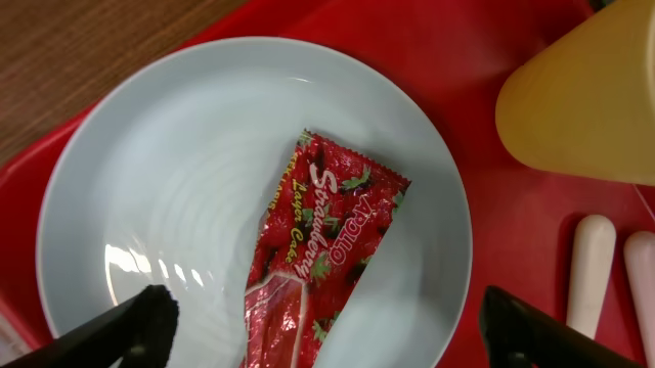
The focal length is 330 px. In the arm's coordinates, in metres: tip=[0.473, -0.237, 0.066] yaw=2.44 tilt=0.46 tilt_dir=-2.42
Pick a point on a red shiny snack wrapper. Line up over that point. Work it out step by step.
Red shiny snack wrapper: pixel (333, 208)
Where the gripper would land: (317, 259)
Gap right in the image: about 0.006 m
Gap up in the image: about 0.024 m
Image right, in the arm's axes = (cos(yaw), sin(yaw)) = (cos(2.44), sin(2.44)) = (-0.764, 0.645)
Image up, in the arm's axes = (-sin(yaw), cos(yaw)) = (-0.645, -0.764)
Move = gap right * image right + gap up * image up = 0.006 * (-0.764, 0.645) + 0.024 * (-0.645, -0.764) = (-0.020, -0.014) m
New position = tip + move = (0.473, -0.237) + (-0.020, -0.014) = (0.453, -0.251) m
Length of the move = sqrt((-0.020)^2 + (-0.014)^2) = 0.024 m
Already lined up (within 0.02 m)? 0.024 >= 0.02, so no
